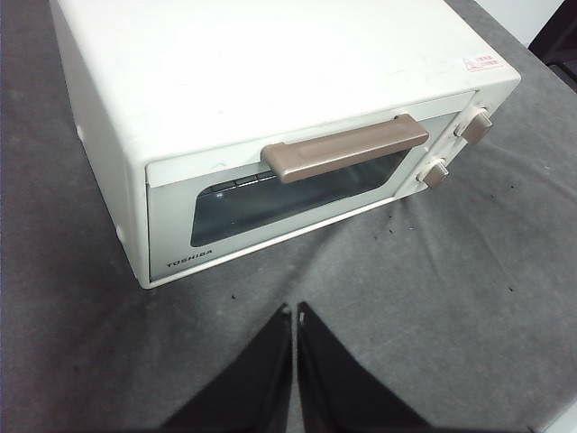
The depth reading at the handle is 267 mm.
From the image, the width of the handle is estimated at 25 mm.
